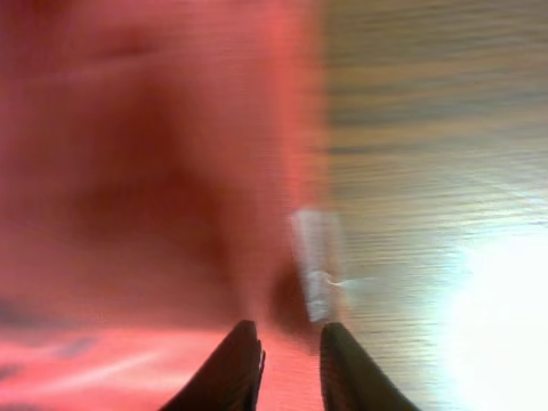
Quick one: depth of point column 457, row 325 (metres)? Looks like 0.139m.
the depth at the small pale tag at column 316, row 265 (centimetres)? Roughly 14.0cm.
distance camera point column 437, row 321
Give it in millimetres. 140mm.
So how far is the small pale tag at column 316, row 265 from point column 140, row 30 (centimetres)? I'd say 10.3cm.
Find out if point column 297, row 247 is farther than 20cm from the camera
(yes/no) no
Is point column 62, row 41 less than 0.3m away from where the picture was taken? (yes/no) yes
